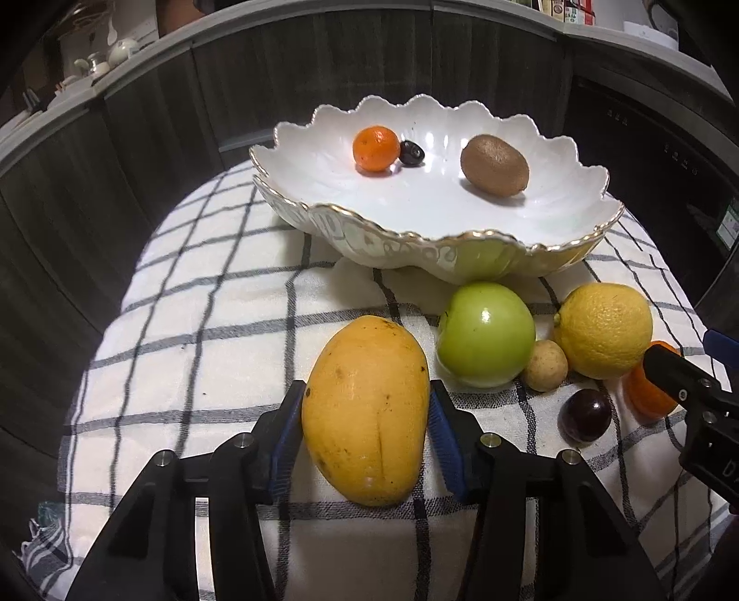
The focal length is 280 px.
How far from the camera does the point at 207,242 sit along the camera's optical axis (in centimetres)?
21.9

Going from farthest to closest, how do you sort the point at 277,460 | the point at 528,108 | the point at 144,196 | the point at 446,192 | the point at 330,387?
1. the point at 144,196
2. the point at 528,108
3. the point at 446,192
4. the point at 330,387
5. the point at 277,460

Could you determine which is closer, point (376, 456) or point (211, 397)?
point (376, 456)

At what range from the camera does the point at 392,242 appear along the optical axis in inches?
4.66

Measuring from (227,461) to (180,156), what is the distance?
0.916 meters

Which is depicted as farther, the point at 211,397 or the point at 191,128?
the point at 191,128

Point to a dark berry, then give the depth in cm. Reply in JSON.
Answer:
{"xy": [411, 151], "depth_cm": 25.0}

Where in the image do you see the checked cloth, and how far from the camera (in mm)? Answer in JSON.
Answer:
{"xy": [208, 324], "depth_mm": 164}

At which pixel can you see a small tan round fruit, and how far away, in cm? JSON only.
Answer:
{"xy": [545, 365], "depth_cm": 11.5}

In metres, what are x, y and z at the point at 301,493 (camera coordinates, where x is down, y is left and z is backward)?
(0.078, 0.028, -0.104)

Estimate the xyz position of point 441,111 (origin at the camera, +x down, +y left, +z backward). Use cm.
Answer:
(-24.1, -8.9, -26.7)

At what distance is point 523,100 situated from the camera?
528 millimetres

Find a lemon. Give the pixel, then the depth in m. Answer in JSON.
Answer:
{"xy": [602, 331], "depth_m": 0.100}

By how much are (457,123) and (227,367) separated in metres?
0.337

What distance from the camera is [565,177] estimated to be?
19.3 cm

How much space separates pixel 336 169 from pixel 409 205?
0.087m

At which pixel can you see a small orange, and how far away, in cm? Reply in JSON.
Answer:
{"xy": [377, 149], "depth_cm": 23.1}

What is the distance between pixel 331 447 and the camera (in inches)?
3.50

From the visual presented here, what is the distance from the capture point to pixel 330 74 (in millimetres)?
508

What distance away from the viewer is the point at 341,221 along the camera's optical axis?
114 mm

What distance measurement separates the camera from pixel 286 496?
103 mm

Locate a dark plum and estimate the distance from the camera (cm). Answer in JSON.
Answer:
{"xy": [585, 414], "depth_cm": 9.7}

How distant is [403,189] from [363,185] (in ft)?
0.125
